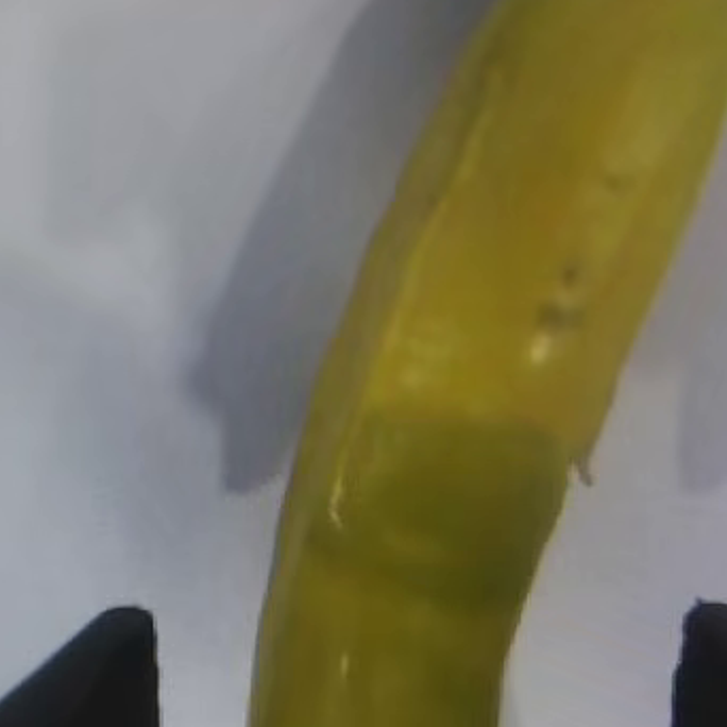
Left or right: where is the banana relative to the jaws?
right
how far forward must the claw go to be level with the banana
about 1.8 centimeters
